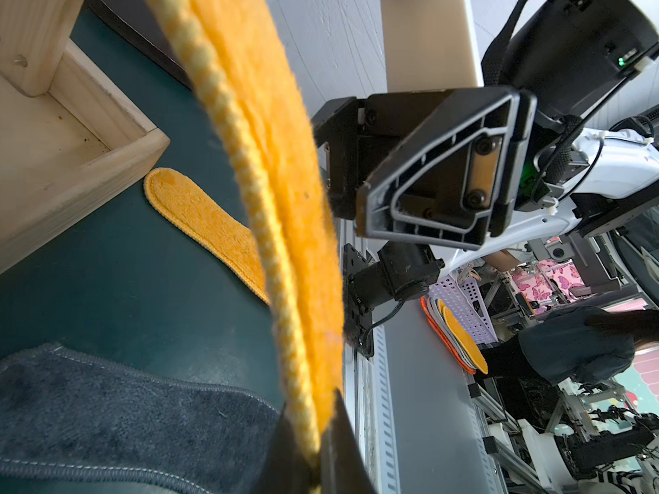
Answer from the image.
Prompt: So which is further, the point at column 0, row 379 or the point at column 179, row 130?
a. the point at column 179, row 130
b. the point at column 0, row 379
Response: a. the point at column 179, row 130

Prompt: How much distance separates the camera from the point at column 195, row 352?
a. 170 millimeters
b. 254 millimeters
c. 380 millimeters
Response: b. 254 millimeters

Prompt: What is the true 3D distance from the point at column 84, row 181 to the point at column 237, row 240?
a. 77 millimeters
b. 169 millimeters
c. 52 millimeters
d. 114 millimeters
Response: b. 169 millimeters

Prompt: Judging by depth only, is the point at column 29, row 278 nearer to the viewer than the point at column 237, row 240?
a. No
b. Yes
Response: b. Yes

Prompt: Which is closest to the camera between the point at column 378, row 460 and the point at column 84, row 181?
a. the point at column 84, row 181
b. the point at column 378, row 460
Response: a. the point at column 84, row 181

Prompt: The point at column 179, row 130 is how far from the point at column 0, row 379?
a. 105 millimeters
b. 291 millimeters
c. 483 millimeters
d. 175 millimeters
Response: b. 291 millimeters

